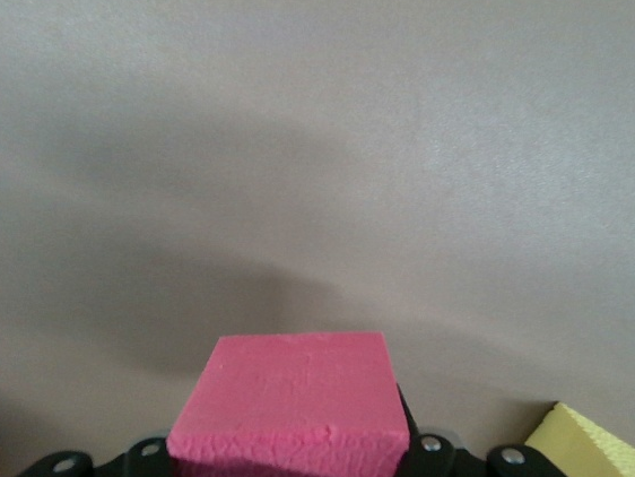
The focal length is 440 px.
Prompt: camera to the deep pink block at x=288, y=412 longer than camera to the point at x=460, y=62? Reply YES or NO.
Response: NO

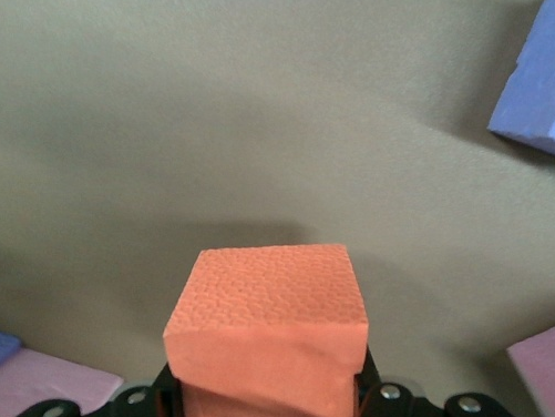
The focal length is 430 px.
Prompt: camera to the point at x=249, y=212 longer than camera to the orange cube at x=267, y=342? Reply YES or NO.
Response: YES

